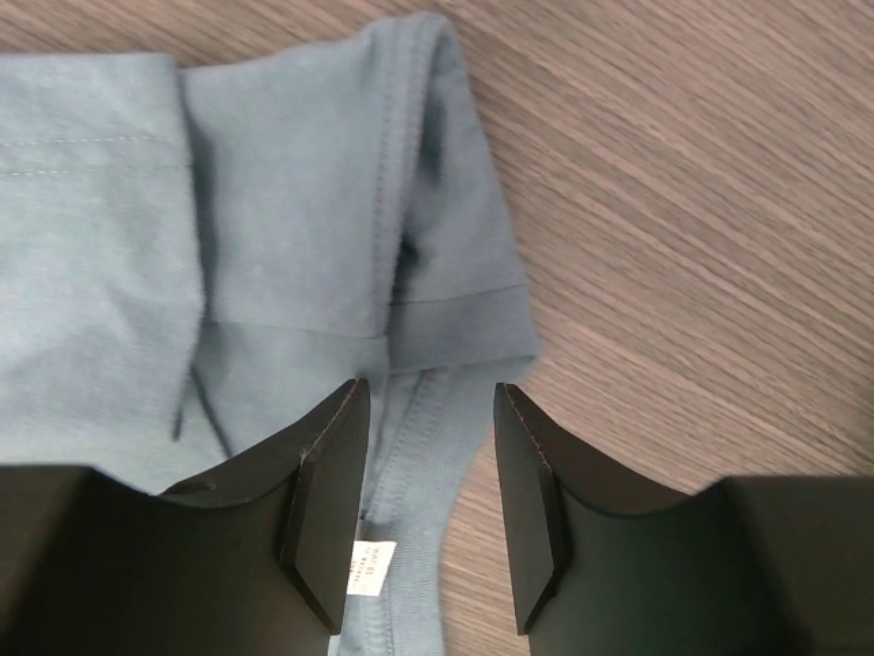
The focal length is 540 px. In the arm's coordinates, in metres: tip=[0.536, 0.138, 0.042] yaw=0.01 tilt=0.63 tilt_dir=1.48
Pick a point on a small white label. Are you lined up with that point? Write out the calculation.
Small white label: at (366, 569)
Going straight down, the gripper lands at: (426, 374)
Error right in the image ≈ -0.021 m
Error up in the image ≈ -0.067 m
Image right, in the arm's axes = (cos(yaw), sin(yaw)) = (cos(0.01), sin(0.01)) = (1.000, 0.010)
Image up, in the arm's axes = (-sin(yaw), cos(yaw)) = (-0.010, 1.000)
Move = error right × image right + error up × image up = -0.021 × (1.000, 0.010) + (-0.067) × (-0.010, 1.000) = (-0.020, -0.067) m
Goal = tip + move = (0.536, 0.138) + (-0.020, -0.067) = (0.516, 0.071) m
Length of the move = √((-0.020)² + (-0.067)²) = 0.070 m
Lined up (within 0.02 m)? 0.070 ≥ 0.02, so no
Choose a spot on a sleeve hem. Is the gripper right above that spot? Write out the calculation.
Sleeve hem: at (451, 308)
Going straight down, the gripper lands at: (426, 374)
Error right in the image ≈ 0.007 m
Error up in the image ≈ 0.021 m
Image right, in the arm's axes = (cos(yaw), sin(yaw)) = (cos(0.01), sin(0.01)) = (1.000, 0.010)
Image up, in the arm's axes = (-sin(yaw), cos(yaw)) = (-0.010, 1.000)
Move = error right × image right + error up × image up = 0.007 × (1.000, 0.010) + 0.021 × (-0.010, 1.000) = (0.007, 0.021) m
Goal = tip + move = (0.536, 0.138) + (0.007, 0.021) = (0.543, 0.159) m
Length of the move = √(0.007² + 0.021²) = 0.022 m
Lined up (within 0.02 m)? 0.022 ≥ 0.02, so no
